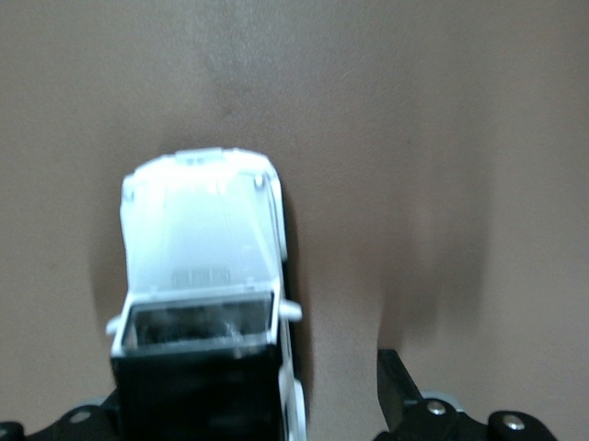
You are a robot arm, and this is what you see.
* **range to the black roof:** 4.1 inches.
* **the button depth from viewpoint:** Not in this picture.
